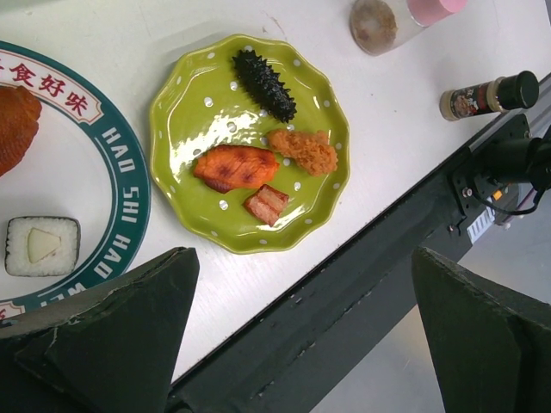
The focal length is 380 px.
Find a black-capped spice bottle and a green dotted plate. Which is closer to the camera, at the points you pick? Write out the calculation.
Black-capped spice bottle: at (507, 94), depth ≈ 41.1 cm
Green dotted plate: at (206, 115), depth ≈ 32.6 cm
Compare the depths: 32.6 < 41.1
Closer to the camera: green dotted plate
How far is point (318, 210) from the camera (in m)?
0.383
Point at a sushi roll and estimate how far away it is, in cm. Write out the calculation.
Location: (44, 237)
Edge pixels: (42, 217), (42, 275)
Span in the image = 275 - 217 = 58 px
Physical span ≈ 4.0 cm
Depth = focal length * physical span / span in the image = 380 * 4.0 / 58 = 26.2 cm
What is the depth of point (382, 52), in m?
0.414
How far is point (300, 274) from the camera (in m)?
0.395
